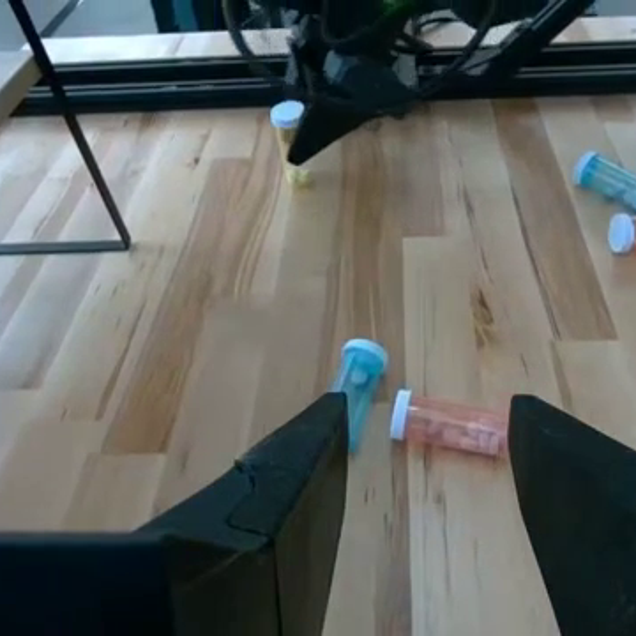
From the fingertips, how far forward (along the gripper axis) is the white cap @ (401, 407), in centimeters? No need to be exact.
Looking down the gripper's axis, the fingertips are behind the white cap @ (401, 407) by 17 cm.
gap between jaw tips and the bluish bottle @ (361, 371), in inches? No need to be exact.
The distance separating the bluish bottle @ (361, 371) from the fingertips is 9 in.
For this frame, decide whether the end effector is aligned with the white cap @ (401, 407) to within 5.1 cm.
No
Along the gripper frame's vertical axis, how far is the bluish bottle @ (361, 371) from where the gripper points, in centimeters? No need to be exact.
The TCP, moving up or down in the end effector's frame to center on the bluish bottle @ (361, 371), needs to go 8 cm down.
